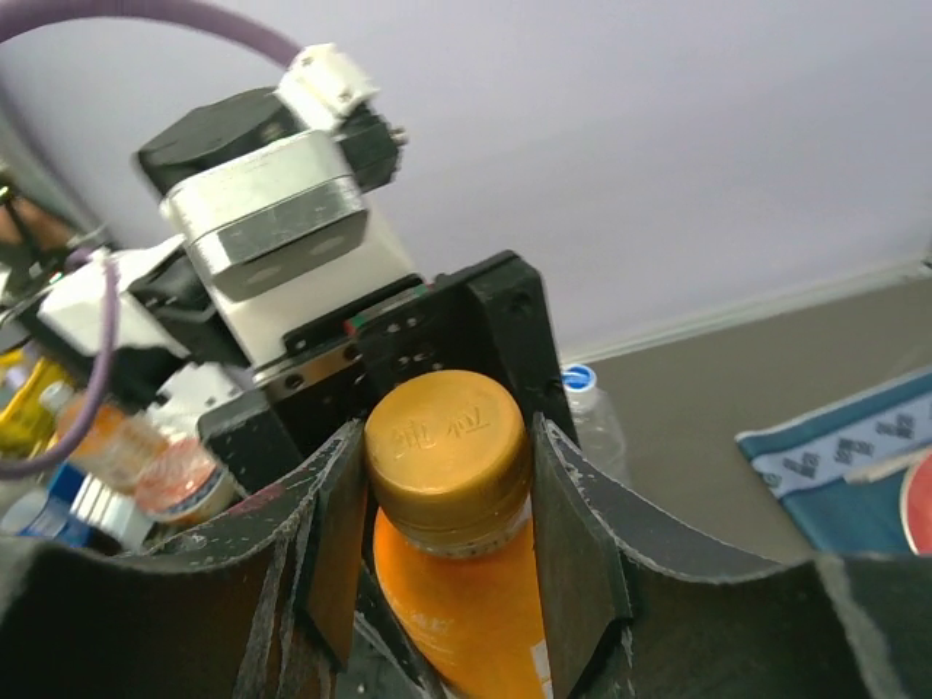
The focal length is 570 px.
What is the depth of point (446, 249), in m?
0.73
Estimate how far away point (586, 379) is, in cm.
48.4
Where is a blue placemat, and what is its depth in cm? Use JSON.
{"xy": [804, 457], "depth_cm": 59.2}
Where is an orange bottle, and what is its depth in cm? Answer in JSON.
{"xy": [447, 450], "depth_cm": 12.9}
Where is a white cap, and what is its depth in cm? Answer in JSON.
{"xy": [580, 382], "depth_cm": 48.2}
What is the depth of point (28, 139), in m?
0.60
